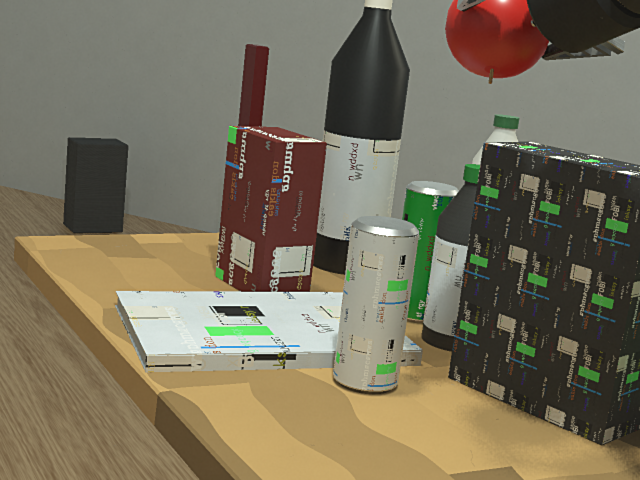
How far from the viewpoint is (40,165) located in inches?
186.95

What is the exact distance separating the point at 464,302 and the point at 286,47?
341.8cm

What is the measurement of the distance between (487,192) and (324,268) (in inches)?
14.39

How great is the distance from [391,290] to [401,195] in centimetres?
327.6

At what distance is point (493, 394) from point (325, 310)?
0.645 feet

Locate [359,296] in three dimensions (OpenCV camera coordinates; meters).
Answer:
(0.030, 0.043, 0.759)

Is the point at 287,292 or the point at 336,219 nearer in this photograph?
the point at 287,292

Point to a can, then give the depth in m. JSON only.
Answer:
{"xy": [375, 304], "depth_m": 0.756}

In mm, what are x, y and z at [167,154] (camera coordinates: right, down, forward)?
(-686, -385, 4441)

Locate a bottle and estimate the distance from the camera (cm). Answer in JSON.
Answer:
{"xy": [361, 132], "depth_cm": 107.6}

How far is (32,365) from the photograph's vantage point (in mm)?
2704

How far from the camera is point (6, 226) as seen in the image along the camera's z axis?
4.117 metres

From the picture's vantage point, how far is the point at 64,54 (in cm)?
458.1

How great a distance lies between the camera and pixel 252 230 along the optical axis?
0.980m

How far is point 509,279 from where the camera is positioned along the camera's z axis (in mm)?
778

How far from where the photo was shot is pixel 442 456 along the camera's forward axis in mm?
683

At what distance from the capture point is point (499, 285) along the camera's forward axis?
0.785 metres

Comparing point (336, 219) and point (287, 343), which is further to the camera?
point (336, 219)

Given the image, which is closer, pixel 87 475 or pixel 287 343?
pixel 287 343
